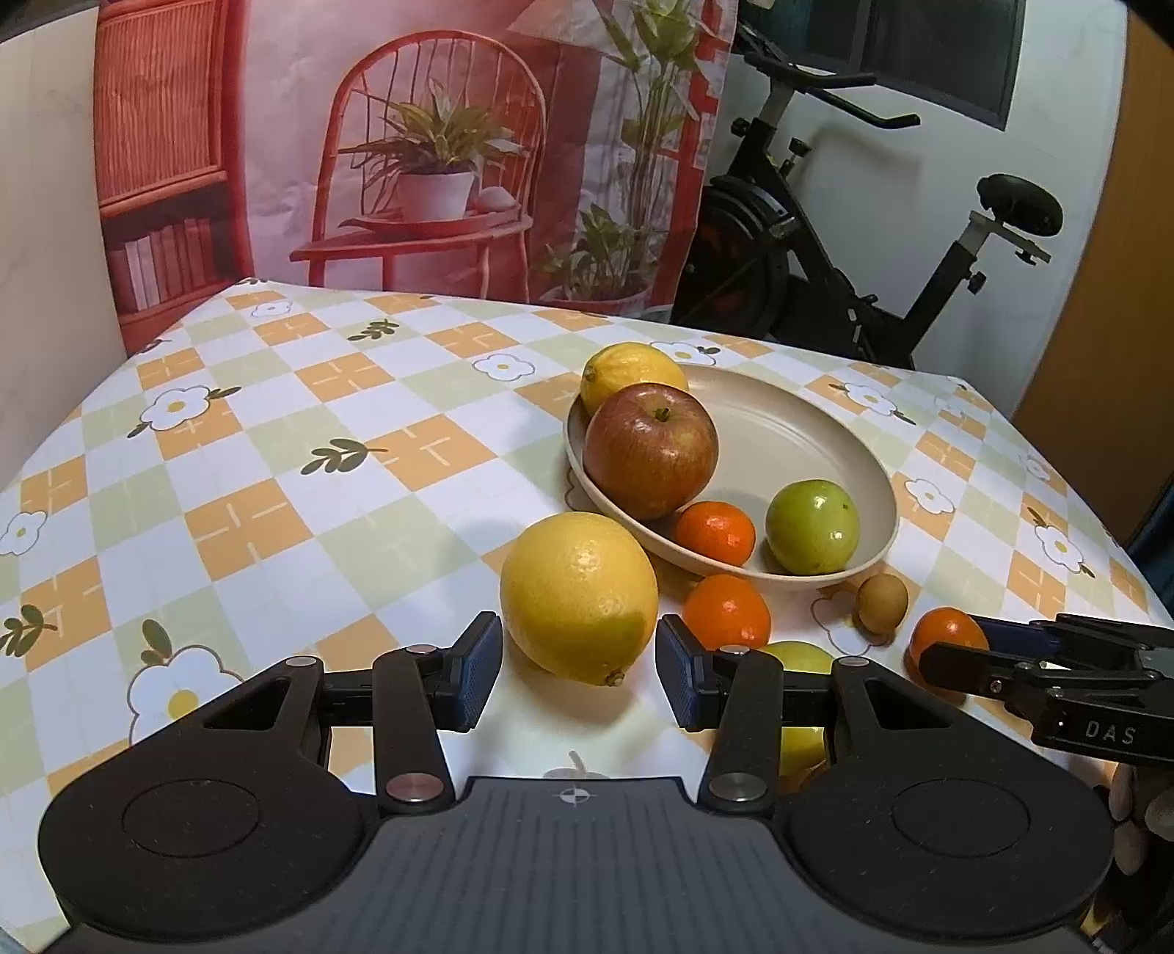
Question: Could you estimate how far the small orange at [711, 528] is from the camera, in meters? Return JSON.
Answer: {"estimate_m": 0.234}

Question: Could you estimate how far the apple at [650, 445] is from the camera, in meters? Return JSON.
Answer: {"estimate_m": 0.234}

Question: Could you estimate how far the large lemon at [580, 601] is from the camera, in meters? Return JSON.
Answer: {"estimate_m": 0.175}

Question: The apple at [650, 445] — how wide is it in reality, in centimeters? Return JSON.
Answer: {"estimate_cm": 6.0}

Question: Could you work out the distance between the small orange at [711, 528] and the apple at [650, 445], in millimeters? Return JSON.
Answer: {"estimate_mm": 44}

